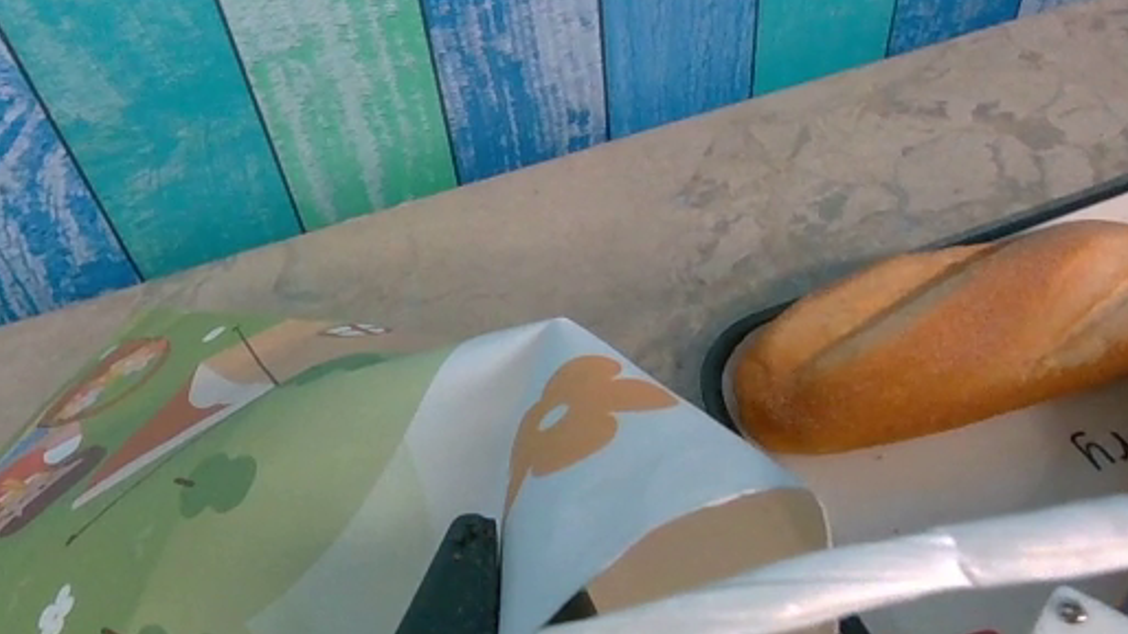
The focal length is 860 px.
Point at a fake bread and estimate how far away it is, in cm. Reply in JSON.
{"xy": [957, 336], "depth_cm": 30.9}
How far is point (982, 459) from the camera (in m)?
0.327
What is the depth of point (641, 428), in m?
0.102
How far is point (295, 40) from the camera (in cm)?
42.6
